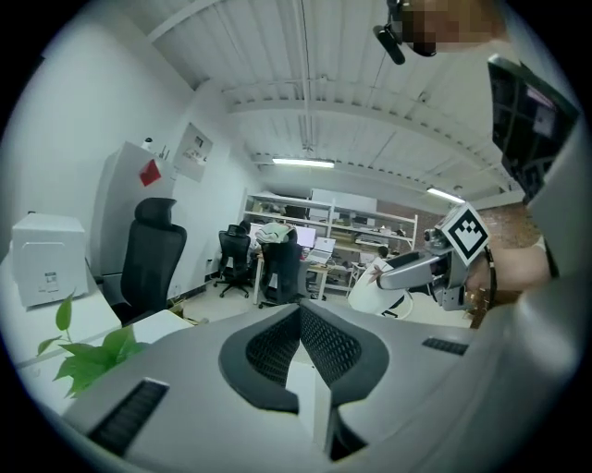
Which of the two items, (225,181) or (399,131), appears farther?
(225,181)

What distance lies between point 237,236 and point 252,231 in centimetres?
53.5

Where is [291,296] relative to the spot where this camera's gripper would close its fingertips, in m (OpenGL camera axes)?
(-0.066, -0.613, -1.280)

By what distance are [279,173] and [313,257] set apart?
2392mm

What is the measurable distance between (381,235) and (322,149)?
2095 millimetres

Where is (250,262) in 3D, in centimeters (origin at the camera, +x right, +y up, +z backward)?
(-75.3, -47.9, -213.6)

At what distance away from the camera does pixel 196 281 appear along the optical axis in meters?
1.67

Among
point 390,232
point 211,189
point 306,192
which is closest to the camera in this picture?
point 211,189

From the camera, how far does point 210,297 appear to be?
5.576 ft

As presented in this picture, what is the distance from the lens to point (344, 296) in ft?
8.51

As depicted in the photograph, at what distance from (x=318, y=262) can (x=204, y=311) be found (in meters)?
1.64

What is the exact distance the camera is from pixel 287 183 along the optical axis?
3450 millimetres

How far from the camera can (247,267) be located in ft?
6.56

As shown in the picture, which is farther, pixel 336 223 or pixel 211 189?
pixel 336 223

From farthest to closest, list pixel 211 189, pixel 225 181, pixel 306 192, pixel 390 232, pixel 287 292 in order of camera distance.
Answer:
pixel 306 192 → pixel 390 232 → pixel 225 181 → pixel 211 189 → pixel 287 292

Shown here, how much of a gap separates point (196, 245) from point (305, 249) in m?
1.70

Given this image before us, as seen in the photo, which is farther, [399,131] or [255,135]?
[255,135]

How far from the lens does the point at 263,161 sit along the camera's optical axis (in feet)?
9.70

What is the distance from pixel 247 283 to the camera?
2306 millimetres

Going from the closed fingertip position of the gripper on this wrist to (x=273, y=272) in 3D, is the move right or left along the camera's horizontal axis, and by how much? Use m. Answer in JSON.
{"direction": "left", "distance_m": 0.266}

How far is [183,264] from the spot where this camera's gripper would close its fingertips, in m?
1.94

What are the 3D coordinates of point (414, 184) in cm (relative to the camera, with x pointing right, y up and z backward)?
(271.2, 112.8, -256.0)

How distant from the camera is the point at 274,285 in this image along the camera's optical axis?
4.666ft

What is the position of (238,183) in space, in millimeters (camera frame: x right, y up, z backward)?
(-1155, 973, -2519)

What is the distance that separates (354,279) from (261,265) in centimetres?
180.4

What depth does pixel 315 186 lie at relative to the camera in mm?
3272

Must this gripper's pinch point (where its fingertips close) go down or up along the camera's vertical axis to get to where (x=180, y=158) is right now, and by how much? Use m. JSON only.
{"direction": "up", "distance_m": 0.835}
